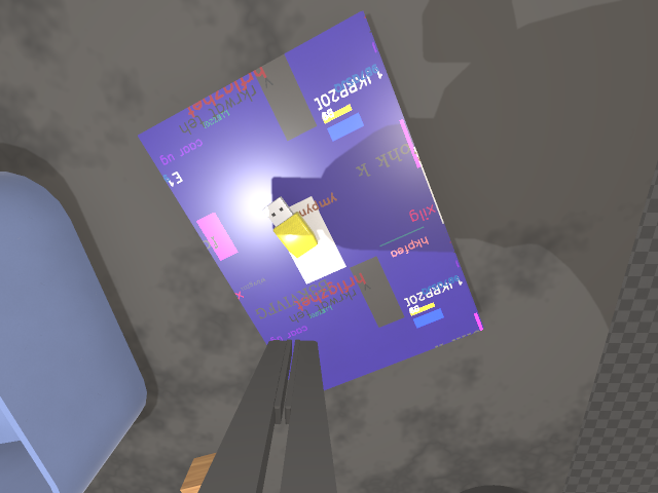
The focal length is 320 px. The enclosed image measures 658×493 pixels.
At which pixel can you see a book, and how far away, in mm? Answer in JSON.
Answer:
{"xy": [343, 189], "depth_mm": 178}

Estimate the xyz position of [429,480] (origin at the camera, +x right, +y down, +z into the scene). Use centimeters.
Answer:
(8.4, 19.6, 27.0)

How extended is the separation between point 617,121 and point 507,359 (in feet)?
0.543

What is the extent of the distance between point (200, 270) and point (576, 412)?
0.298m

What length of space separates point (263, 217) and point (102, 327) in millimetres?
137

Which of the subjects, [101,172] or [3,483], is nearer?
[101,172]

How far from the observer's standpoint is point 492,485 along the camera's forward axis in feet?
0.887

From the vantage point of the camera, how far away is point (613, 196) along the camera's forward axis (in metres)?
0.197

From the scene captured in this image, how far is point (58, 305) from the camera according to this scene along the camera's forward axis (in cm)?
18.6

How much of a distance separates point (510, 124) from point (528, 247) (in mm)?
78

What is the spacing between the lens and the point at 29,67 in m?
0.179

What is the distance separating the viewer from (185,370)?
239 mm

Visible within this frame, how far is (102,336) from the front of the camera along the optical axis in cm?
21.2

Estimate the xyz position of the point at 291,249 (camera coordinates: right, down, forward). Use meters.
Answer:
(-0.021, 0.001, 0.181)

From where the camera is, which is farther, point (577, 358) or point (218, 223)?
point (577, 358)

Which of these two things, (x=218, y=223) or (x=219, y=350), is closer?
(x=218, y=223)

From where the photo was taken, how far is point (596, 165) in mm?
192

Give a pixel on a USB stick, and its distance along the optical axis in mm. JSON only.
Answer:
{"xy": [290, 228], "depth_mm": 177}

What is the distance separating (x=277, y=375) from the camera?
9.3 cm
